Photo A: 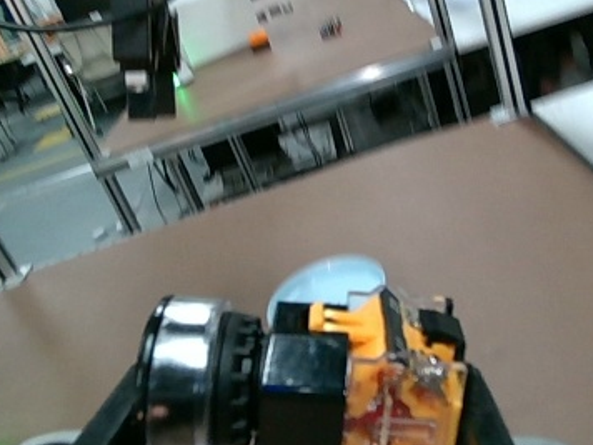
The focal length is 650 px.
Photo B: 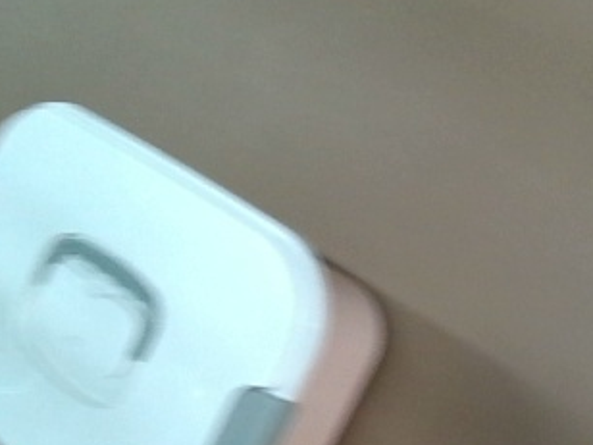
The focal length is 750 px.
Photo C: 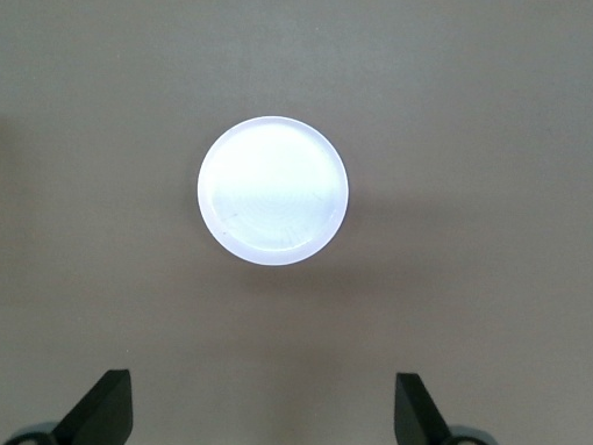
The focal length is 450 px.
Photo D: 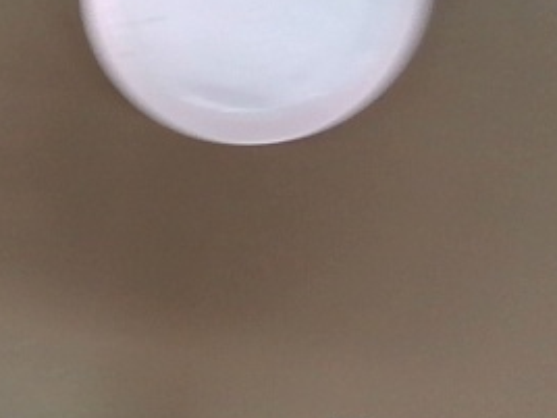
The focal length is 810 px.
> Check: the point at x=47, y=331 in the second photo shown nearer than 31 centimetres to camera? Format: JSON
{"value": false}
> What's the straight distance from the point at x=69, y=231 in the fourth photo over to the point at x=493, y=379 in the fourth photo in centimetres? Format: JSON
{"value_cm": 31.8}
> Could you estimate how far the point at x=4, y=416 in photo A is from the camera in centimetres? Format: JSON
{"value_cm": 102.5}
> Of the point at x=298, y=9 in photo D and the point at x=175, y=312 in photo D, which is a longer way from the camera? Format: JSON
{"value": "point at x=175, y=312 in photo D"}
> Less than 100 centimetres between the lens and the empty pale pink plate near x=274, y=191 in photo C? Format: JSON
{"value": true}
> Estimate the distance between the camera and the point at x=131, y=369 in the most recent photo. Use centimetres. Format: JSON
{"value_cm": 58.6}
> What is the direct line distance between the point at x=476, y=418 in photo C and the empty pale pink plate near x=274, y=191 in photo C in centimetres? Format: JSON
{"value_cm": 43.0}
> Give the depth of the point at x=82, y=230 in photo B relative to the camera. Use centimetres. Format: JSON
{"value_cm": 55.4}
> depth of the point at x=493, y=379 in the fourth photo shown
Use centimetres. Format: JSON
{"value_cm": 60.9}
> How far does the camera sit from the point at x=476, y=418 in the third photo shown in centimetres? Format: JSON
{"value_cm": 63.3}
